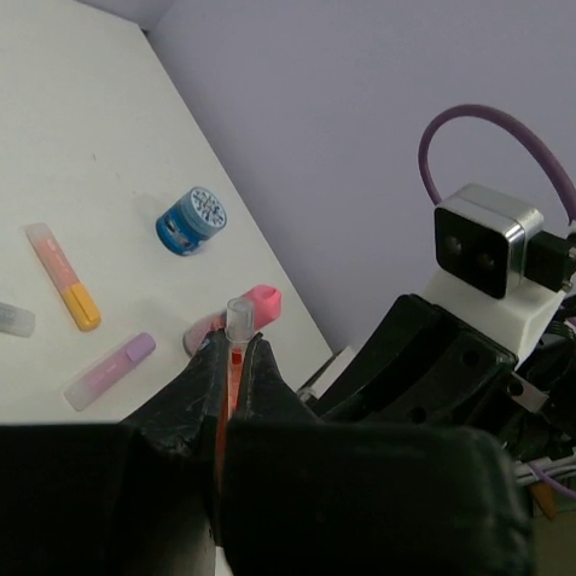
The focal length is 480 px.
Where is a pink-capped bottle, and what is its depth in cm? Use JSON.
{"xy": [265, 296], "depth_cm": 49.6}
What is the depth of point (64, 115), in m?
0.592
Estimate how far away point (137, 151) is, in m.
0.671
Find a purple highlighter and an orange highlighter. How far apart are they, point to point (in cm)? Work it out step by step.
Purple highlighter: at (104, 374), depth ≈ 44.8 cm
Orange highlighter: at (77, 298), depth ≈ 45.7 cm
Gap across the image ≈ 7.7 cm
Depth gap = 45.7 - 44.8 = 0.9 cm
Straight-line distance = √(gap across the image² + depth gap²) = √(7.7² + 0.9²) = 7.8 cm
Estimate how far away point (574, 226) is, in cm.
20.7
